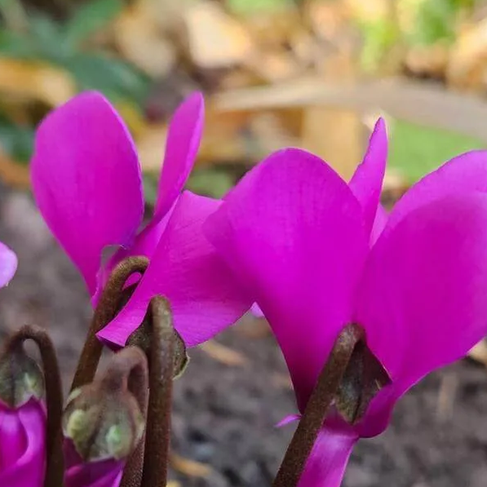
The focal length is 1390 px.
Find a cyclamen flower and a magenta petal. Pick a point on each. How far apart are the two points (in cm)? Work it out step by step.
Cyclamen flower: at (369, 277), depth ≈ 14.3 cm
Magenta petal: at (297, 254), depth ≈ 14.2 cm
Offset in the image plane ≈ 0.8 cm
Depth offset = 14.3 − 14.2 = 0.1 cm
Straight-line distance = √(offset in the image plane² + depth offset²) = √(0.8² + 0.1²) = 0.8 cm
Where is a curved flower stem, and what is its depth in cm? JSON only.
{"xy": [149, 471], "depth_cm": 14.5}
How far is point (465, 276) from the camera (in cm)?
13.8
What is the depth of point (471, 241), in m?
0.14
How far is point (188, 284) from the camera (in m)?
0.15
